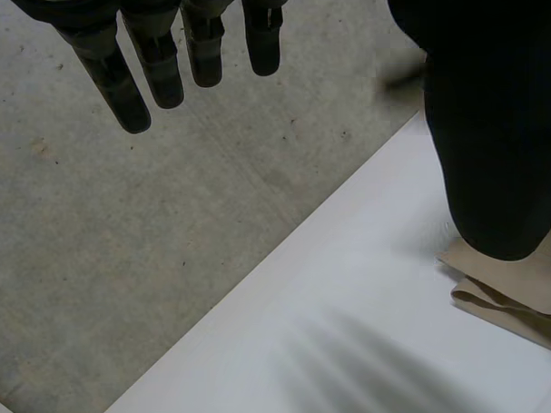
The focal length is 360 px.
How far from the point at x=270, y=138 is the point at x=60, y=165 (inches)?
14.9 inches or so.
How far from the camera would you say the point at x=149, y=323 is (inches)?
Close to 25.5 inches.
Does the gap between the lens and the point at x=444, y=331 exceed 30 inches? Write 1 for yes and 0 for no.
0
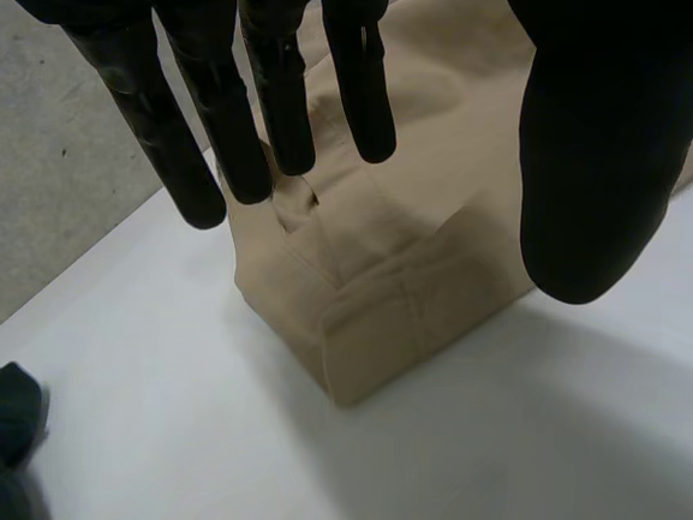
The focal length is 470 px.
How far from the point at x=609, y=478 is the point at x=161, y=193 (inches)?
21.9 inches or so.
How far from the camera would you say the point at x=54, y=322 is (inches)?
Close to 18.1 inches.
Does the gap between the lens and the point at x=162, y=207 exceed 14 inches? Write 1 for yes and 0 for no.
1
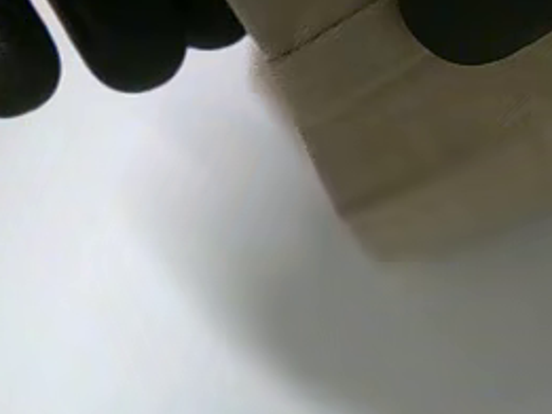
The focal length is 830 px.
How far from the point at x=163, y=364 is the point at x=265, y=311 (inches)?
1.7 inches or so.
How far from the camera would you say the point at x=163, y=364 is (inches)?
Close to 10.3 inches.
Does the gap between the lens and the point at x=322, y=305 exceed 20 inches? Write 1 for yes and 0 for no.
0
